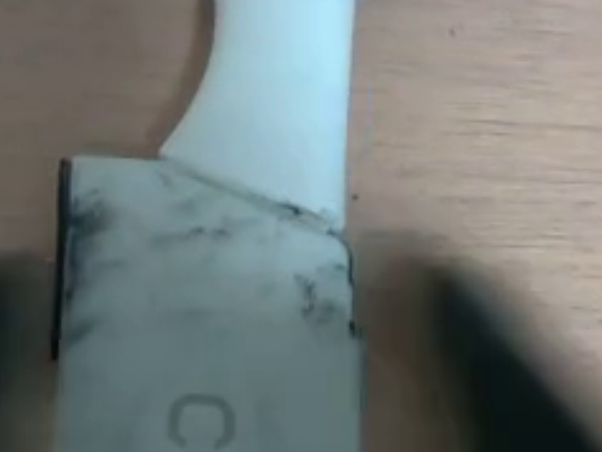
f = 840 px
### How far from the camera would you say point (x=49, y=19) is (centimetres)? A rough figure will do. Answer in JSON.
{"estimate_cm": 14}

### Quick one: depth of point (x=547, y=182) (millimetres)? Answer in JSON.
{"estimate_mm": 148}

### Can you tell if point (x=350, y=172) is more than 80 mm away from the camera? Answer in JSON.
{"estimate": true}

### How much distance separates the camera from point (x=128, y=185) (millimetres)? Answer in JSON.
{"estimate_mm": 120}

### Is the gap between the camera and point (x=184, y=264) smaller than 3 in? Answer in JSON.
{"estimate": false}

